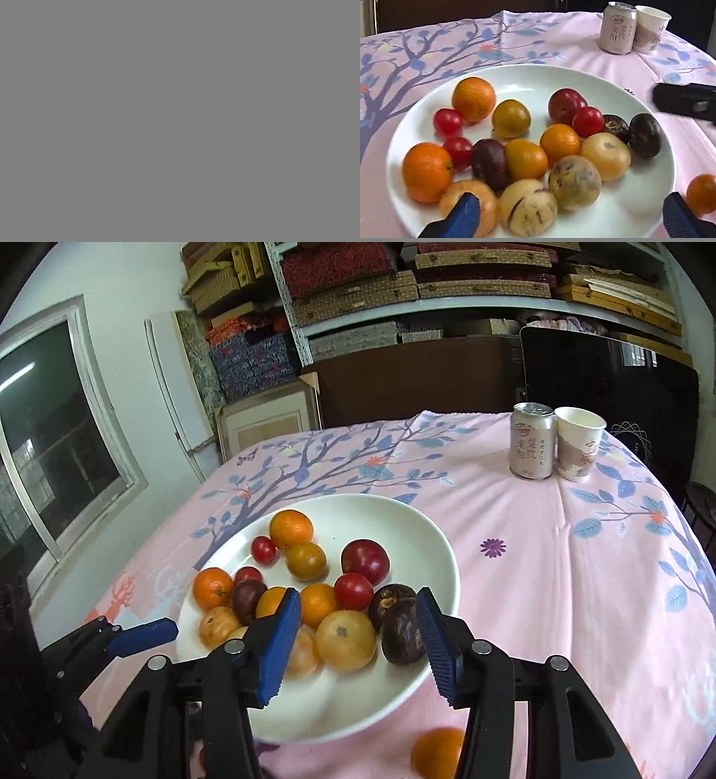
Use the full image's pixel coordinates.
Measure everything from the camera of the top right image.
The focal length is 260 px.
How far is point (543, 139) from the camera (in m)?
0.219
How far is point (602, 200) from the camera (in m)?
0.210
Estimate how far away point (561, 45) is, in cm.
46.2
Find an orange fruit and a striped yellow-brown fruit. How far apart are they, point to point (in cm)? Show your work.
Orange fruit: pixel (704, 193), depth ≈ 19.9 cm
Striped yellow-brown fruit: pixel (574, 183), depth ≈ 17.5 cm
Difference across the image ≈ 11.6 cm
Depth difference = 19.9 - 17.5 = 2.4 cm
Distance = √(difference across the image² + depth difference²) = √(11.6² + 2.4²) = 11.8 cm
